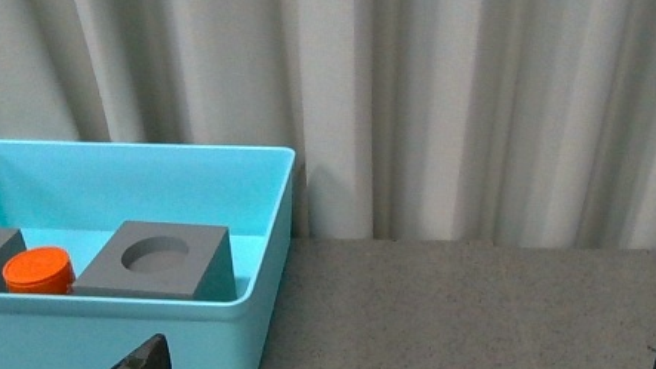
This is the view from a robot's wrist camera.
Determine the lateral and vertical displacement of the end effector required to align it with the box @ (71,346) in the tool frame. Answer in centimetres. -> left by 20.0 cm, down by 20.6 cm
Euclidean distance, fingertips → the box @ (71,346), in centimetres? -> 36.5 cm
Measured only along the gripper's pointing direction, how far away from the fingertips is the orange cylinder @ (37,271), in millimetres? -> 273 mm
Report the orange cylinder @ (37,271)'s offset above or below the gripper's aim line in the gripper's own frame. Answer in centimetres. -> down by 17.8 cm
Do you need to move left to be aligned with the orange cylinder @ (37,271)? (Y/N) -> Y
